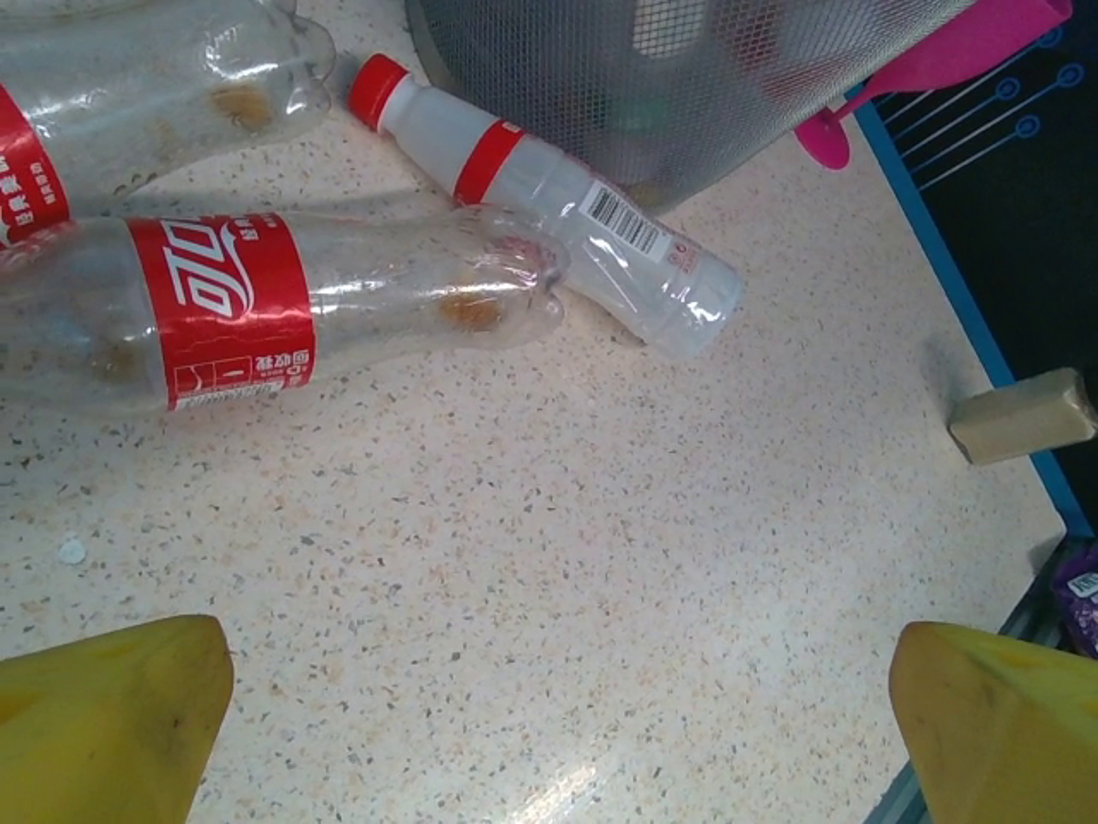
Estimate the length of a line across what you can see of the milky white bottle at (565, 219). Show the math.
Actual size ≈ 20.1 cm
Opposite edges: (359, 75), (721, 327)
Size in pixels = √((721 - 359)² + (327 - 75)²) = 441 px
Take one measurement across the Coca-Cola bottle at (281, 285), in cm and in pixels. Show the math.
Actual size ≈ 5.6 cm
Opposite edges: (280, 215), (284, 387)
Size in pixels = √((284 - 280)² + (387 - 215)²) = 172 px
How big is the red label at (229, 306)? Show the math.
Actual size ≈ 5.8 cm
Opposite edges: (209, 216), (249, 396)
Size in pixels = √((249 - 209)² + (396 - 216)²) = 184 px
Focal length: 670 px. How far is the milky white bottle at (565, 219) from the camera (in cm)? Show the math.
Distance = focal length · actual size / size in pixels = 670 · 20.1 / 441 = 30.5 cm
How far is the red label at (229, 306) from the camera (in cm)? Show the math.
Distance = focal length · actual size / size in pixels = 670 · 5.8 / 184 = 21.1 cm
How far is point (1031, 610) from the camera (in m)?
0.503
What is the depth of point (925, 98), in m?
0.612
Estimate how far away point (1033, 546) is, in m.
0.532
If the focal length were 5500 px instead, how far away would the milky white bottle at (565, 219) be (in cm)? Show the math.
Distance = focal length · actual size / size in pixels = 5500 · 20.1 / 441 = 250.7 cm
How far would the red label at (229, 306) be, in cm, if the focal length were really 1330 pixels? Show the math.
Distance = focal length · actual size / size in pixels = 1330 · 5.8 / 184 = 41.9 cm
